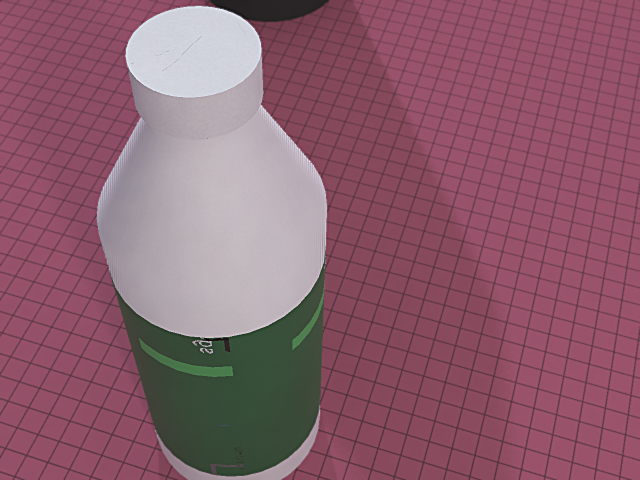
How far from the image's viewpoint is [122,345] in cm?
36.6

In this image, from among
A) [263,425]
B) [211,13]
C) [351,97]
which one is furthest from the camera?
[351,97]

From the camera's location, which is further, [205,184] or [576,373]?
[576,373]

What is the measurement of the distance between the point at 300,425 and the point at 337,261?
9.7cm

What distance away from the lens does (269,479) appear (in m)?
0.328

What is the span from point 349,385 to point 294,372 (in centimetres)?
8.2

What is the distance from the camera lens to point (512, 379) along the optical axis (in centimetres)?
36.0

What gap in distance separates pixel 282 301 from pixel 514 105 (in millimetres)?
246

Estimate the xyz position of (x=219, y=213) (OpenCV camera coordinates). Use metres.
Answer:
(-0.024, -0.006, 0.221)

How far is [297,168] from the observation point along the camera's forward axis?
0.236 m

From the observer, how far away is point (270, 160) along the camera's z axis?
0.737ft

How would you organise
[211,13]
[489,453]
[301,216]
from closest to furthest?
[211,13] < [301,216] < [489,453]

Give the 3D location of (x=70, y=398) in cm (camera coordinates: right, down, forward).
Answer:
(-9.5, 6.0, 35.2)

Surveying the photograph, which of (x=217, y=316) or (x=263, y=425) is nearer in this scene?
(x=217, y=316)

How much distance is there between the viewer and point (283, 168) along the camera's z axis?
22.9 centimetres

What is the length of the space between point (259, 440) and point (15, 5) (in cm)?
30.2

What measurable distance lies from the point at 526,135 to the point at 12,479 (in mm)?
270

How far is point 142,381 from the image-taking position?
0.296 m

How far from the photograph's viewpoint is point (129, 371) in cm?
35.9

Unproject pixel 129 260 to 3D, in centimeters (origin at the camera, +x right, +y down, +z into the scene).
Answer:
(-4.8, 0.5, 23.3)

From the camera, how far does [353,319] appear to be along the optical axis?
0.375 m

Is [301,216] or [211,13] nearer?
[211,13]
